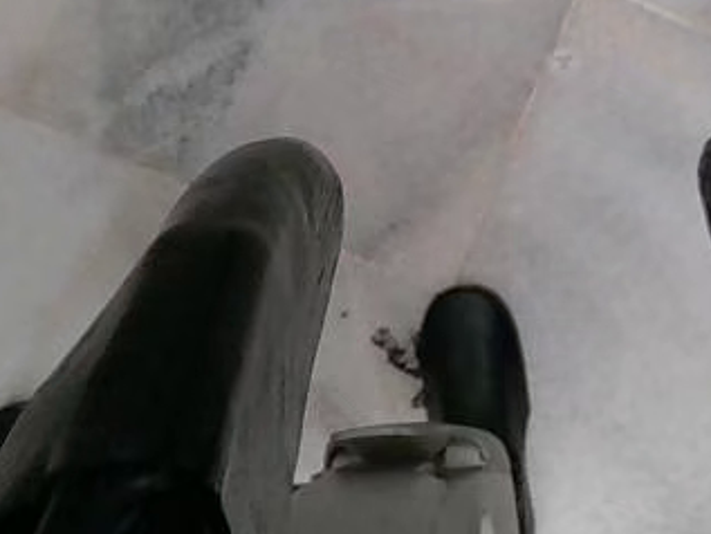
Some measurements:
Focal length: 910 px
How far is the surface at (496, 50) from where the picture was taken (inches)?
25

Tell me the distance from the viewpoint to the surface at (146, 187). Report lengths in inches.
27

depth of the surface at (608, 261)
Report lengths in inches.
25

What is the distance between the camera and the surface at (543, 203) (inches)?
25

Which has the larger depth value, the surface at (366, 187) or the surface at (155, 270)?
surface at (366, 187)

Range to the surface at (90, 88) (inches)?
27

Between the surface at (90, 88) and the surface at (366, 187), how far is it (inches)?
9

